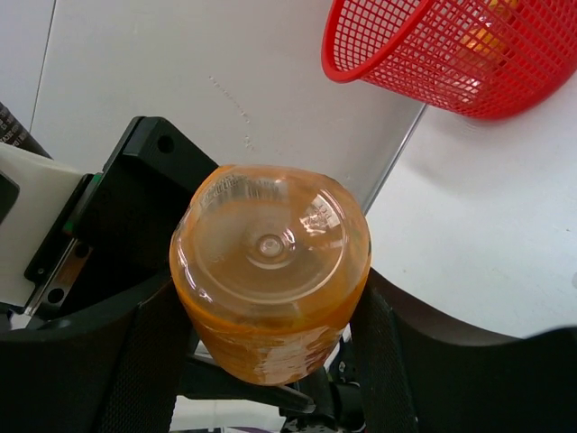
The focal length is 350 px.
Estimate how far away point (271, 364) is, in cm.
11.4
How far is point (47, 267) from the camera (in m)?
0.145
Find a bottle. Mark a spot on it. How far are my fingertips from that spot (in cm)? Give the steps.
Where the fingertips would meet: at (273, 261), depth ≈ 14.9 cm
Bottle: at (271, 244), depth ≈ 10.9 cm
Ahead = object depth - fingertip depth = 10.9 - 14.9 = -4.0 cm
Right of the fingertips ≈ 0.1 cm
Down from the fingertips ≈ -1.0 cm
Distance = sqrt(ahead^2 + right^2 + down^2) = sqrt((-4.0)^2 + 0.1^2 + (-1.0)^2) = 4.1 cm
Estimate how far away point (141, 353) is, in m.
0.090
